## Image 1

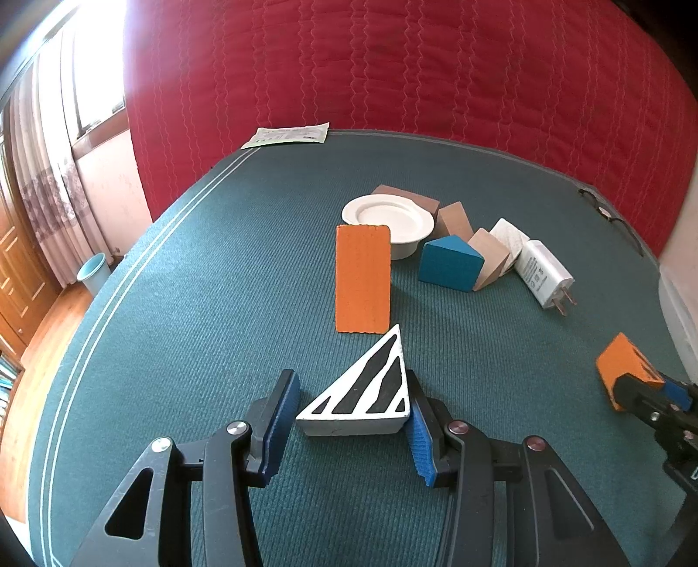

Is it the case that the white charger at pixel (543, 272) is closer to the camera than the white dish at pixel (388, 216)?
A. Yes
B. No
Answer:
A
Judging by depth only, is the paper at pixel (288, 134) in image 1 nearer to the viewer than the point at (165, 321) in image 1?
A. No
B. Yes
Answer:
A
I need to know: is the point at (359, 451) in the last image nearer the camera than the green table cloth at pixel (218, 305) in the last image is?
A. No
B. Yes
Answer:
B
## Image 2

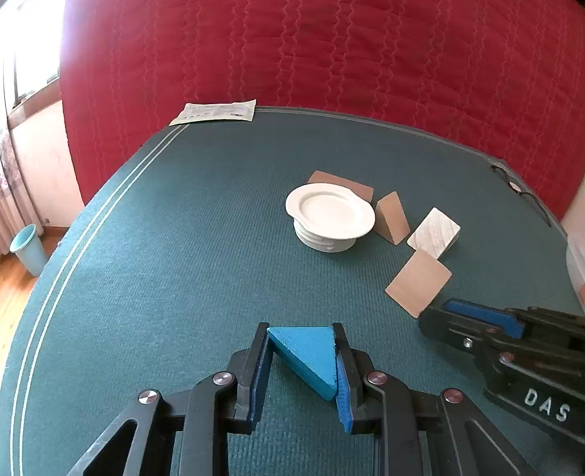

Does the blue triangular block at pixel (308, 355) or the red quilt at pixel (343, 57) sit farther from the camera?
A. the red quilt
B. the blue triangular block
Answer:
A
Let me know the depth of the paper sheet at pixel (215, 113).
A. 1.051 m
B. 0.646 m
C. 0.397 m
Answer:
C
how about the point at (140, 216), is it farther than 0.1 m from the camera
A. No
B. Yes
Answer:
B
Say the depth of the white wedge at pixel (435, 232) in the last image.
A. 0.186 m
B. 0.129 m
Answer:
A
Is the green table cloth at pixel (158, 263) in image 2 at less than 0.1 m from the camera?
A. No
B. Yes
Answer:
A
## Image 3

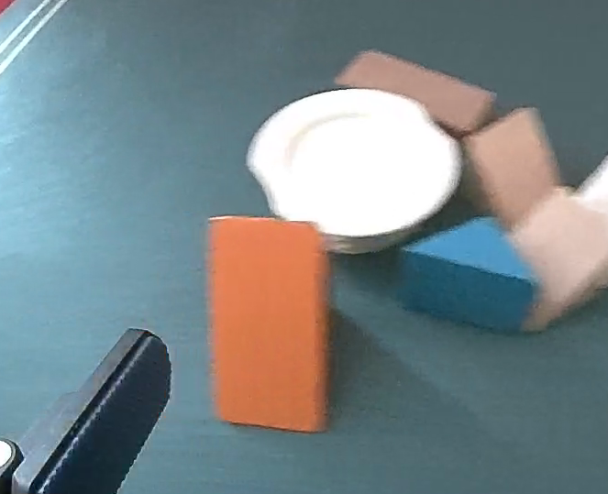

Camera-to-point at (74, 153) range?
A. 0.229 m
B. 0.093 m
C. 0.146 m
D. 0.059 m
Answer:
A
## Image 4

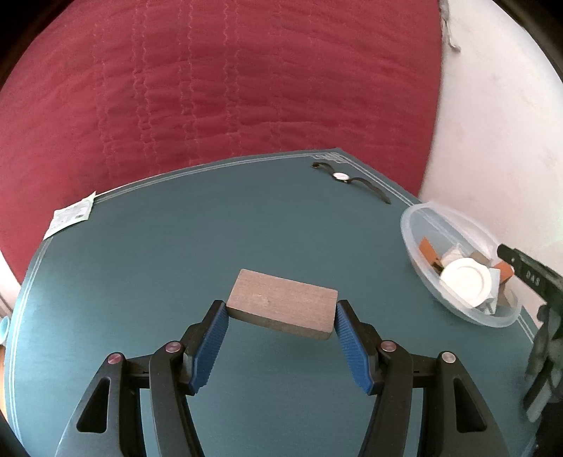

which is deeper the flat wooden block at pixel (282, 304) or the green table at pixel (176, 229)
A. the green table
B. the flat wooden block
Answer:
A
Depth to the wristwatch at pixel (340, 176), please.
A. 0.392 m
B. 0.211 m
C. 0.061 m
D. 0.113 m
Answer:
A
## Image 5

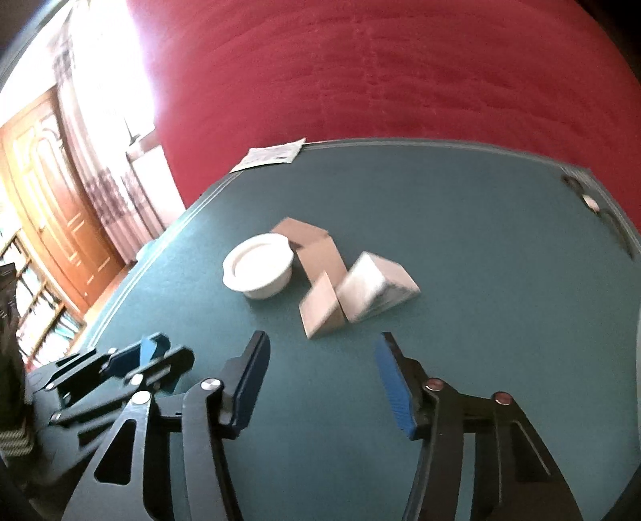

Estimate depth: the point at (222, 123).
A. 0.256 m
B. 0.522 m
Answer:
B
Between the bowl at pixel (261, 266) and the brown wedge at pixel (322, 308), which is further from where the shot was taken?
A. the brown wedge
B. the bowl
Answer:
B
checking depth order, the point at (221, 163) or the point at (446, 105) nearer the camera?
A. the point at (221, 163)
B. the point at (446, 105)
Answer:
B
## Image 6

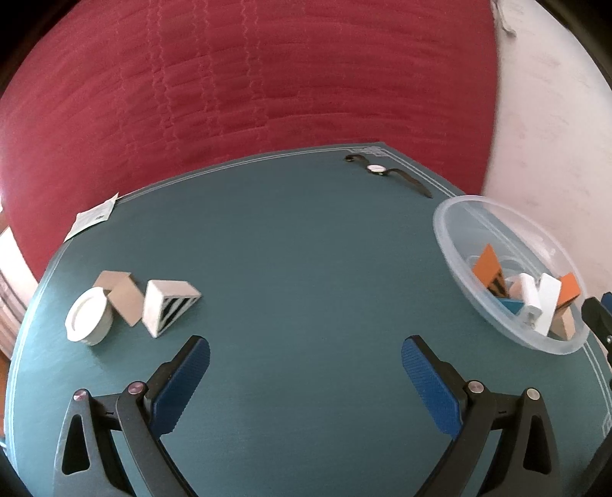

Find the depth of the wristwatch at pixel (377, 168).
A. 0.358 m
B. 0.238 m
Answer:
A
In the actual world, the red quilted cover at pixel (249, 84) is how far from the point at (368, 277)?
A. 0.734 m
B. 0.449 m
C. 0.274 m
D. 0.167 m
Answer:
B
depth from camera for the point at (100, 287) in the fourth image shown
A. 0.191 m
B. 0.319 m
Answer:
A
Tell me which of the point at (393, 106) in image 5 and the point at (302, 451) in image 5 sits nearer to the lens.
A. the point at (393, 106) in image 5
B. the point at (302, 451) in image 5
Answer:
B
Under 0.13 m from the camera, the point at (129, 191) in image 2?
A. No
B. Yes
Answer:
A
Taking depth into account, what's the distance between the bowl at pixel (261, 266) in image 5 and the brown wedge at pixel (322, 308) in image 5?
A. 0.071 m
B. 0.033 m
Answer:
A
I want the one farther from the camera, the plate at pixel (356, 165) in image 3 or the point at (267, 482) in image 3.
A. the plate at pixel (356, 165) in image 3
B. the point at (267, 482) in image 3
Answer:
A
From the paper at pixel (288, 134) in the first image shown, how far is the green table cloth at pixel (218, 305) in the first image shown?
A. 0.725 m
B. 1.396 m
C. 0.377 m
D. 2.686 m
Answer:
C
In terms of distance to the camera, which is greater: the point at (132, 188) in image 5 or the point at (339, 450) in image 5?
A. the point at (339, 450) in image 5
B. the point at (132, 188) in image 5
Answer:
B
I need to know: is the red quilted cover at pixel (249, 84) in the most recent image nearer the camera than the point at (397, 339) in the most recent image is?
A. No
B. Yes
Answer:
A
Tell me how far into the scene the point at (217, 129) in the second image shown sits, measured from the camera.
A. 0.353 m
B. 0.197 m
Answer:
A
